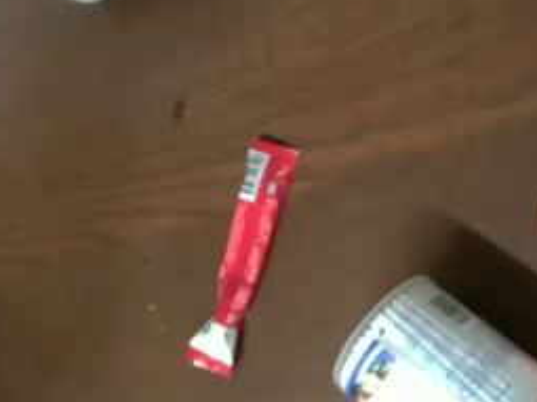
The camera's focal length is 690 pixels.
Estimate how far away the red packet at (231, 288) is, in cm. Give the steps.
True size ~ 15.4 cm
Opposite edges: (207, 369), (277, 143)
Apparent size = sqrt((277 - 207)**2 + (369 - 143)**2) = 237 px
Distance from the camera = focal length * true size / apparent size = 690 * 15.4 / 237 = 44.8 cm
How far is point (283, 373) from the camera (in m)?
0.438
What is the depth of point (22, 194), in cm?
57.4
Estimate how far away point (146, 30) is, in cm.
51.9
